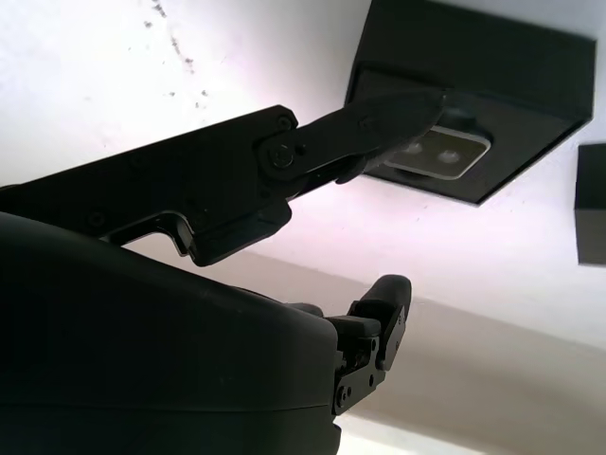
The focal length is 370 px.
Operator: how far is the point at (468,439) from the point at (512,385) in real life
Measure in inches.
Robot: Approximately 8.5 in.
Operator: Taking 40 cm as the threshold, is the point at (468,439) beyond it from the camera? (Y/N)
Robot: Y
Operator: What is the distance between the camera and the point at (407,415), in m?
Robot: 1.009 m.
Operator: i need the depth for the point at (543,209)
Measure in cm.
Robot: Around 27.4 cm.
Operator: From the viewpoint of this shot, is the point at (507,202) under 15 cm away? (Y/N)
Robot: N
